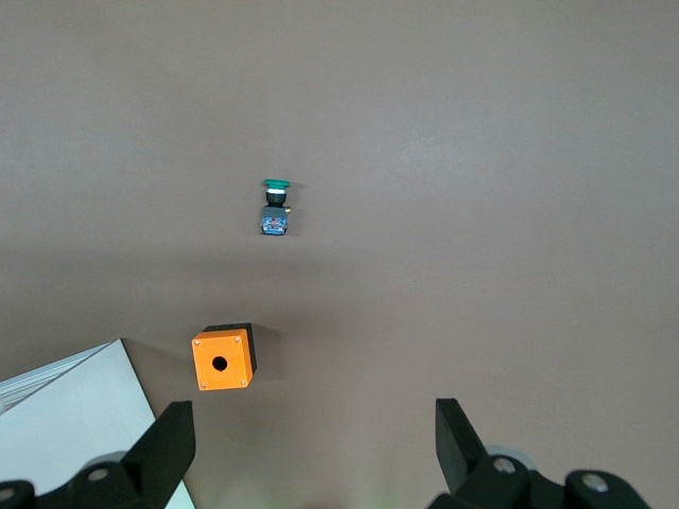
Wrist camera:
Length of the straight line joining the surface at (126, 130) and the surface at (630, 132)?
A. 0.145 m B. 0.248 m C. 0.423 m D. 0.721 m
Answer: D
Has the surface at (249, 193) got more than 1.2 m of space between it and the camera?
A. No B. Yes
Answer: A
What's the straight distance from the surface at (249, 193) over to the surface at (32, 226)?
A. 0.196 m B. 0.337 m
Answer: B
Tell me the distance from the camera to the surface at (299, 339).
A. 0.634 m B. 0.303 m
Answer: A
